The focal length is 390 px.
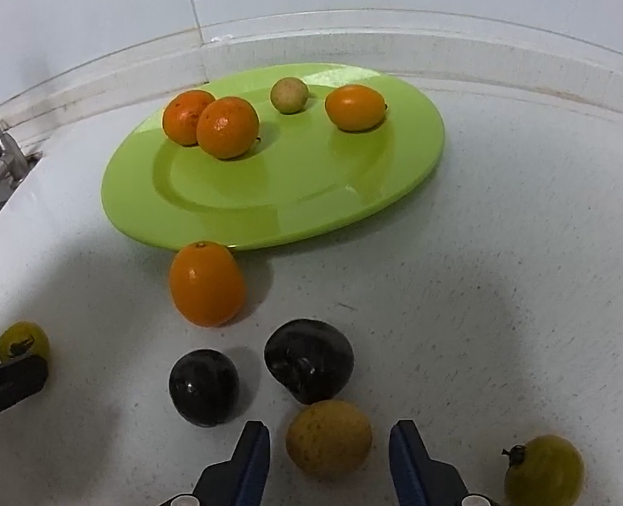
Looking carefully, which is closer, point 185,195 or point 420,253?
point 420,253

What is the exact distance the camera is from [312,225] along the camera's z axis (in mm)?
169

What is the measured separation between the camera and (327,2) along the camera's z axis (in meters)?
0.292

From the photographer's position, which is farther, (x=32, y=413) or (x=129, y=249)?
(x=129, y=249)

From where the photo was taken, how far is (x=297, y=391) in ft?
0.404

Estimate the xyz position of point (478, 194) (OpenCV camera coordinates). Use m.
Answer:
(0.092, -0.035, 0.202)

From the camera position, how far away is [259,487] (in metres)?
0.090

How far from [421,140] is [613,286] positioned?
130mm

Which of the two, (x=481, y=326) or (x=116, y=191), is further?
(x=116, y=191)

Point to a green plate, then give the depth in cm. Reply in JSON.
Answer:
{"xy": [387, 176], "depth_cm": 19.2}

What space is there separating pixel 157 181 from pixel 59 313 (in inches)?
3.87

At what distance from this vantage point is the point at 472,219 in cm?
18.9

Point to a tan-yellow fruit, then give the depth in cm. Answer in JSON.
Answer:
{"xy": [329, 437], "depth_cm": 10.4}

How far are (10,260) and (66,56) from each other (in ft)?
0.835

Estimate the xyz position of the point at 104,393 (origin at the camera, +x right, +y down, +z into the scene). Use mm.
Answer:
(-92, 57, 145)

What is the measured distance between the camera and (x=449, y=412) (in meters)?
0.125

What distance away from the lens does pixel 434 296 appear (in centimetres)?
16.0

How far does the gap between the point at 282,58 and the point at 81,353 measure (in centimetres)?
28.9

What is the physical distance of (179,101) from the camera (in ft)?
0.794
